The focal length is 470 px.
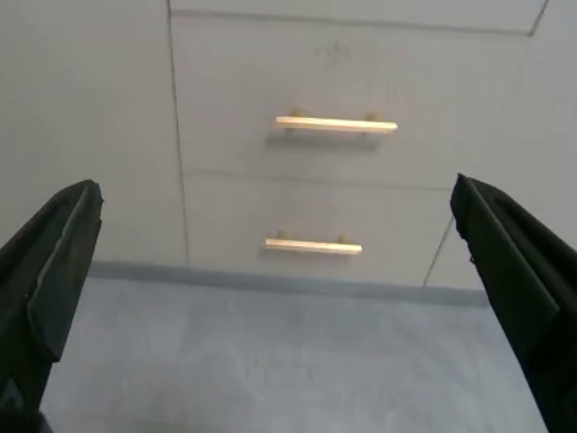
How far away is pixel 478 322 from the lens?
90.7 centimetres

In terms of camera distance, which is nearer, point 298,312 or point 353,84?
point 353,84

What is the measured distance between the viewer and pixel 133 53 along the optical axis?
554 millimetres

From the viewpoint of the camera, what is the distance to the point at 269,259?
2.676 ft

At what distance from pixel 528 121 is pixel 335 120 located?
0.25 metres

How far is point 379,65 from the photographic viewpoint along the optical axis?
575 mm

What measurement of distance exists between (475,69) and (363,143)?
0.530 feet

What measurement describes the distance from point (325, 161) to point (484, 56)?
23.4 cm

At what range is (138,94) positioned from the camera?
23.26 inches

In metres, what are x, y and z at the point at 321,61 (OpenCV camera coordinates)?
(0.039, -0.188, 0.567)

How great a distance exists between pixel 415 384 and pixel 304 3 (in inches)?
24.78

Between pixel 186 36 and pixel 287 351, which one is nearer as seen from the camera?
pixel 186 36

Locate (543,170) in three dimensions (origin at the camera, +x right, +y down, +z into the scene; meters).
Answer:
(0.360, -0.066, 0.701)

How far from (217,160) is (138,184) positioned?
0.440 feet

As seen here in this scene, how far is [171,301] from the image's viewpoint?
870 millimetres

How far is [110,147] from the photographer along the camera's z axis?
0.65 meters

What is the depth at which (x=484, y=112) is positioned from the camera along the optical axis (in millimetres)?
628

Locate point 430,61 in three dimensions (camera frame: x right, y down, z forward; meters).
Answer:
(0.169, -0.187, 0.574)

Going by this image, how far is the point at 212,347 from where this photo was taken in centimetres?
81.7

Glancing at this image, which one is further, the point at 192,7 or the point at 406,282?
the point at 406,282

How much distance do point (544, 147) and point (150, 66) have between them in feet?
1.77
